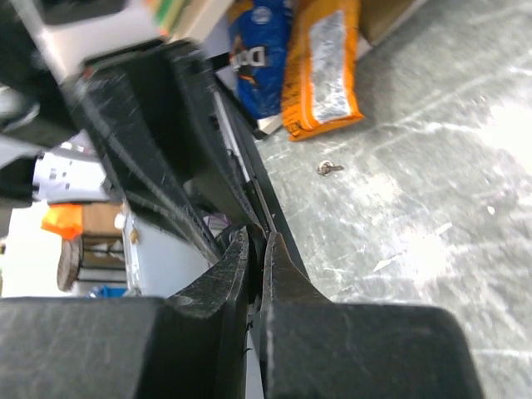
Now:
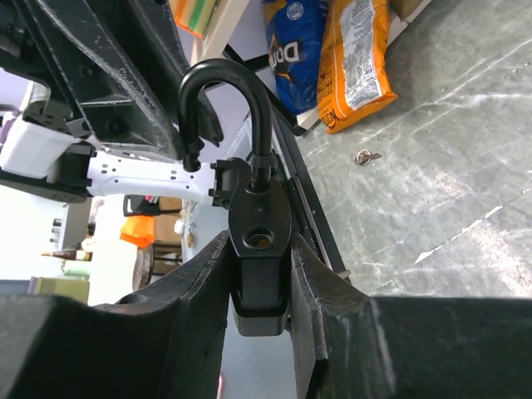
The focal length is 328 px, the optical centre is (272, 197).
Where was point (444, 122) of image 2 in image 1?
[403, 144]
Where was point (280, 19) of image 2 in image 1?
[245, 20]
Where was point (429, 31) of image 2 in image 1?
[391, 56]
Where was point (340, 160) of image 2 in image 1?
[302, 168]
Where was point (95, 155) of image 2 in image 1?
[41, 157]
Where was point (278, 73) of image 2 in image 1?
[240, 75]
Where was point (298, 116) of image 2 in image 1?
[261, 121]
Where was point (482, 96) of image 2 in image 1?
[437, 124]
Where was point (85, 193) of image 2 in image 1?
[30, 198]
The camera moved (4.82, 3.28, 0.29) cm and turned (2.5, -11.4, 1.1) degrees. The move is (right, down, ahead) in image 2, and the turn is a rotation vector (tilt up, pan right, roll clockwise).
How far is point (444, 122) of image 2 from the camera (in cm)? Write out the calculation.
Match in image 1: (403, 144)
Lens distortion: small
Corrected for the turn = (403, 144) rotated by (-2.5, 11.4, -1.1) degrees = (484, 150)
Parallax in x = 484 − 444 = 40 px
Pixels from centre = 484 − 272 = 212 px
Depth = (focal length × move right − pixels from centre × move ahead) / parallax = (328 × 4.82 − 212 × 0.29) / 40 = (1580.96 − 61.48) / 40 = 1519.48 / 40 = 38.0 cm
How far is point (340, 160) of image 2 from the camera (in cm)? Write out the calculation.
Match in image 1: (302, 168)
Lens distortion: small
Corrected for the turn = (302, 168) rotated by (-2.5, 11.4, -1.1) degrees = (369, 180)
Parallax in x = 369 − 340 = 29 px
Pixels from centre = 369 − 272 = 97 px
Depth = (focal length × move right − pixels from centre × move ahead) / parallax = (328 × 4.82 − 97 × 0.29) / 29 = (1580.96 − 28.13) / 29 = 1552.83 / 29 = 53.5 cm
